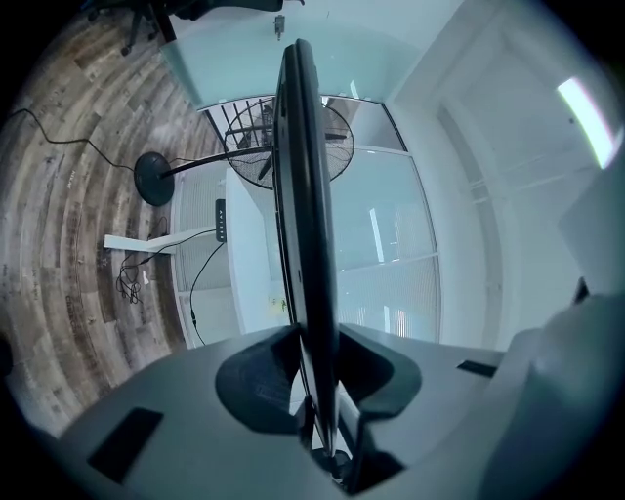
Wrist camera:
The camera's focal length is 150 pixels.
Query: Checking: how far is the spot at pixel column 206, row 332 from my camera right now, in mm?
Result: 880 millimetres
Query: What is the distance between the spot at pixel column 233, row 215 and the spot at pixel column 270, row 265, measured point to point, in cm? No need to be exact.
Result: 60 centimetres
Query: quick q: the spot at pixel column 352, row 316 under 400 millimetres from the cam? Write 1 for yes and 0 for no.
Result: 0
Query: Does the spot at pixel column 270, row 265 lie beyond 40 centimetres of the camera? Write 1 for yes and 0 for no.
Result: 1
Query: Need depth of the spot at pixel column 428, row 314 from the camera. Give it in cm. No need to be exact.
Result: 112 centimetres
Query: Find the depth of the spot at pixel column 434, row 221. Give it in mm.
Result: 1173 millimetres
